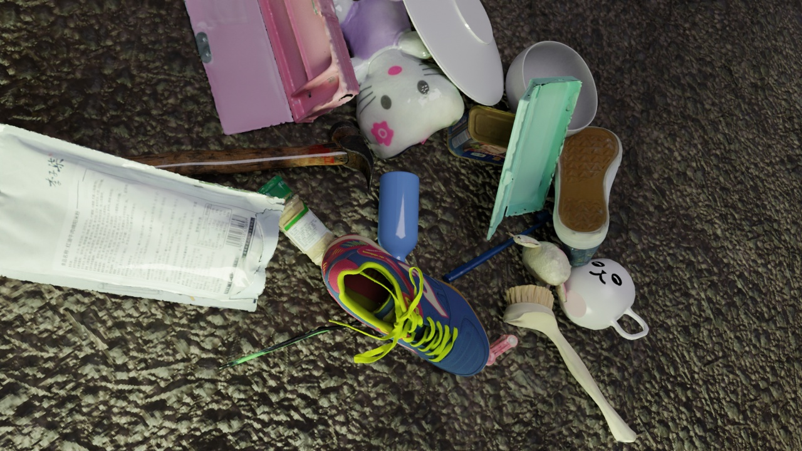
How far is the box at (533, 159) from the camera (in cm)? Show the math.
Edges: (538, 78), (489, 239)
Actual size ≈ 20.6 cm
Apparent size = √((538 - 489)² + (239 - 78)²) = 168 px
Focal length ≈ 570 px
Depth = focal length · actual size / apparent size = 570 · 20.6 / 168 = 69.9 cm
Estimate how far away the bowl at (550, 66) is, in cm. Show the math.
Edges: (566, 45), (567, 135)
Actual size ≈ 12.5 cm
Apparent size = √((567 - 566)² + (135 - 45)²) = 90 px
Depth = focal length · actual size / apparent size = 570 · 12.5 / 90 = 79.2 cm
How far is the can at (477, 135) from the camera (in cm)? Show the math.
Edges: (448, 127), (508, 142)
Actual size ≈ 8.1 cm
Apparent size = √((508 - 448)² + (142 - 127)²) = 62 px
Depth = focal length · actual size / apparent size = 570 · 8.1 / 62 = 74.5 cm
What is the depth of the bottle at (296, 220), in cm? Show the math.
Edges: (263, 185), (325, 252)
Actual size ≈ 10.2 cm
Apparent size = √((325 - 263)² + (252 - 185)²) = 91 px
Depth = focal length · actual size / apparent size = 570 · 10.2 / 91 = 63.9 cm
